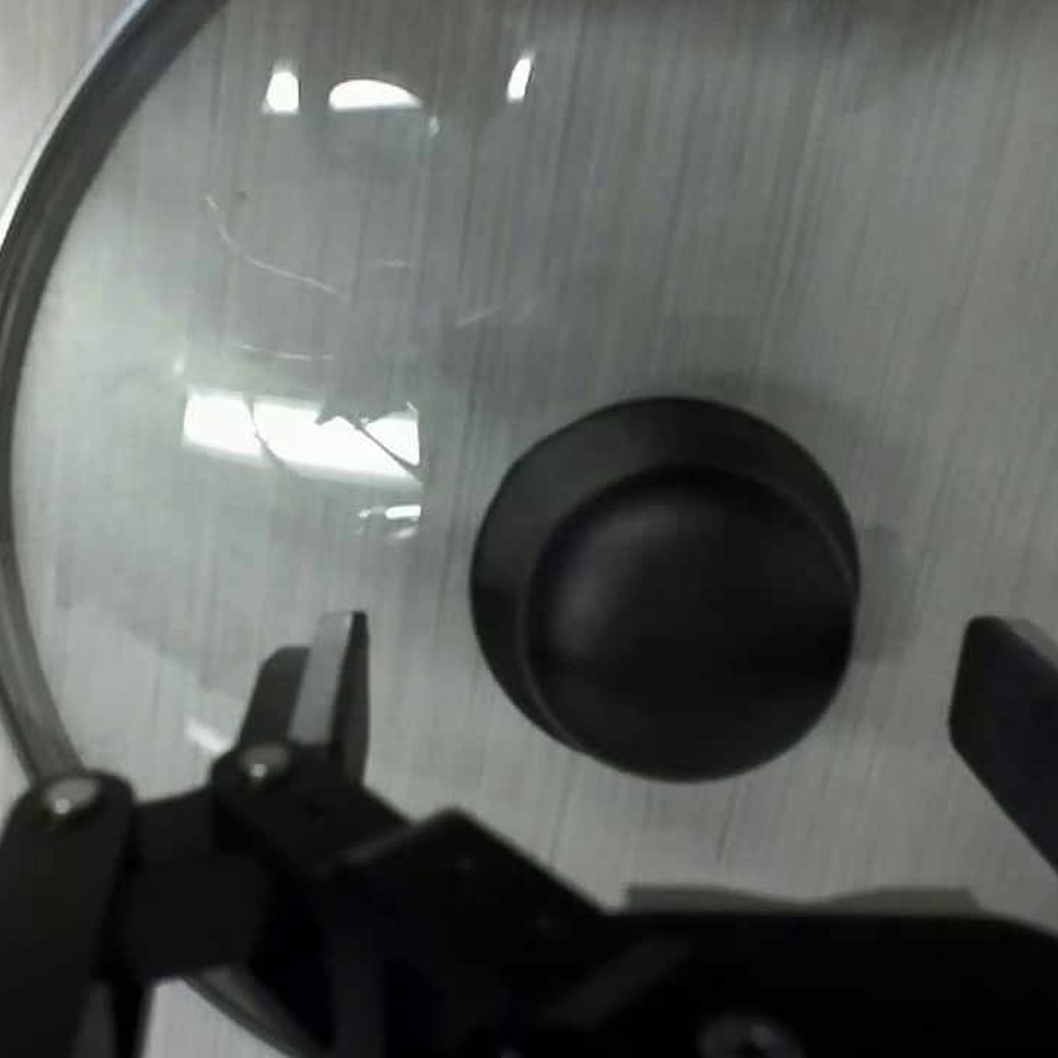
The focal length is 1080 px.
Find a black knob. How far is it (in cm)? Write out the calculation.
Pixel: (682, 603)
Edge pixels: (490, 505), (848, 665)
Size in the image = sqrt((848 - 490)^2 + (665 - 505)^2) = 392 px
Real size ≈ 5.9 cm
Distance from the camera = focal length * real size / size in the image = 1080 * 5.9 / 392 = 16.3 cm
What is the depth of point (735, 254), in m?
0.191
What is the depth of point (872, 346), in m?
0.195
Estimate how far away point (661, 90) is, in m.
0.185
